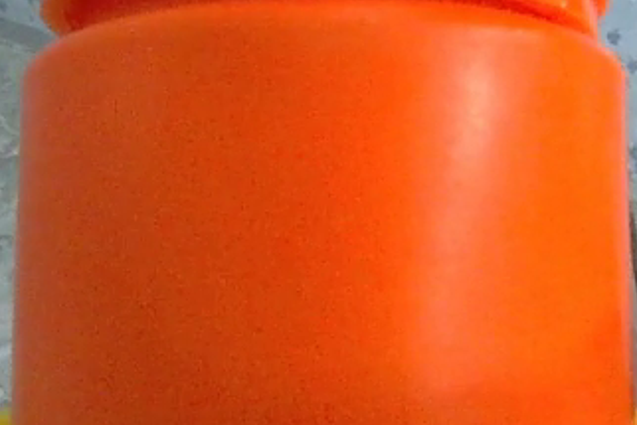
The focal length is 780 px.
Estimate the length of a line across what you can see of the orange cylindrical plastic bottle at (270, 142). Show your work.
Real size ~ 4.7 cm
Opposite edges: (22, 142), (626, 142)
Size in the image = 626 - 22 = 604 px
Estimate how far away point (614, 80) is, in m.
0.061
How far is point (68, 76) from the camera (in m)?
0.054
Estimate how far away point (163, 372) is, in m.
0.049
